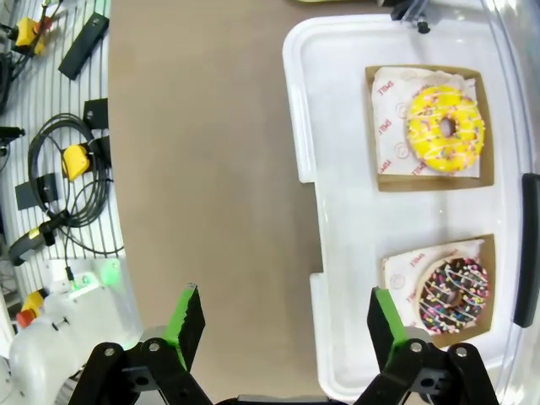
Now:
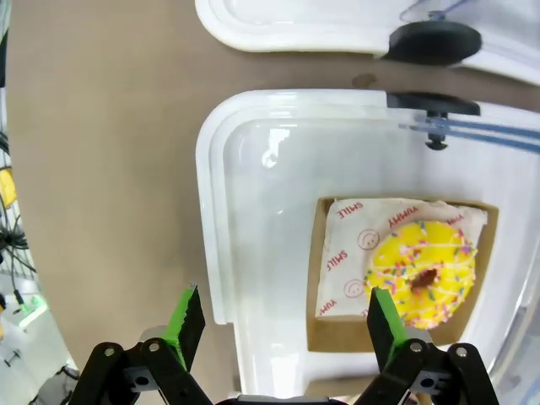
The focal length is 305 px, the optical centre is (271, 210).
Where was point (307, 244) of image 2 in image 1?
[362, 116]
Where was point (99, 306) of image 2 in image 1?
[182, 214]
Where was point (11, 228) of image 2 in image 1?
[69, 207]
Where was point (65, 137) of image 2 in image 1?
[169, 69]
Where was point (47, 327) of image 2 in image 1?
[98, 302]
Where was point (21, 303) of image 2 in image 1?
[71, 279]
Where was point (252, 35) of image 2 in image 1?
out of view
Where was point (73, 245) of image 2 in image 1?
[165, 156]
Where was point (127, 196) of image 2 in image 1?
[223, 102]
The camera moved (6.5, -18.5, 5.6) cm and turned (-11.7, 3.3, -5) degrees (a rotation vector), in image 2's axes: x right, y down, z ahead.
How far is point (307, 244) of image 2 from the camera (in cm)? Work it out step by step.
Same point in image 1: (362, 116)
Lens distortion: too large to triangulate
Estimated depth ~ 23.9 cm
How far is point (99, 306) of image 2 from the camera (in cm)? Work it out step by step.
Same point in image 1: (182, 214)
Lens distortion: too large to triangulate
Estimated depth ~ 29.0 cm
